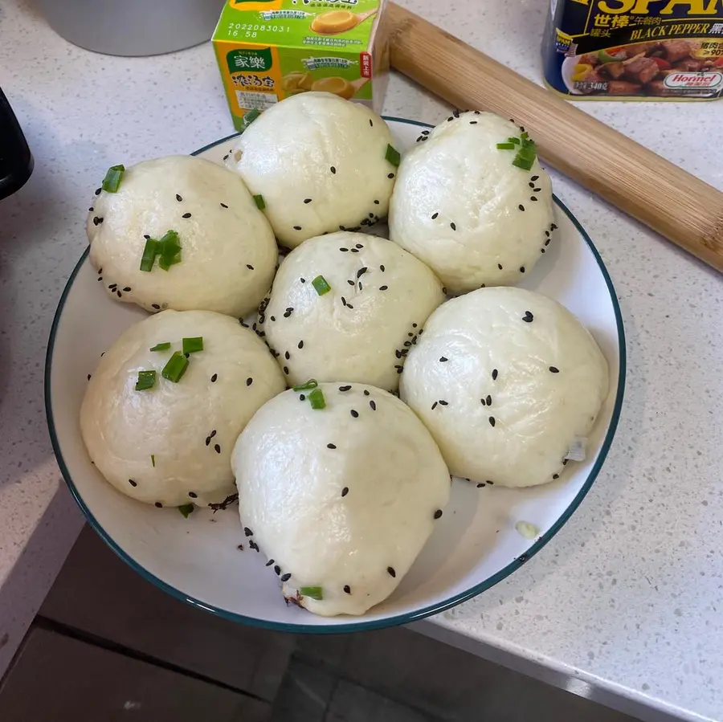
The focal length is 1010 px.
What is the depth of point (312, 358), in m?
0.416
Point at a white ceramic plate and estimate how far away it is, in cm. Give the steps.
Location: (218, 536)
Endpoints: (73, 491), (611, 439)
Span in the image = sqrt((611 - 73)^2 + (491 - 439)^2) = 541 px
True span ≈ 21.1 cm
Distance from the camera = focal length * true span / span in the image = 1010 * 21.1 / 541 = 39.4 cm
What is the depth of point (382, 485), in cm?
37.2
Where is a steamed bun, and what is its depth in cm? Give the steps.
Location: (339, 493)
Endpoints: (328, 384), (352, 613)
Span in the image = sqrt((352 - 328)^2 + (613 - 384)^2) = 230 px
True span ≈ 8.6 cm
Distance from the camera = focal length * true span / span in the image = 1010 * 8.6 / 230 = 37.8 cm
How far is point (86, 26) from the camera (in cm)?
55.5
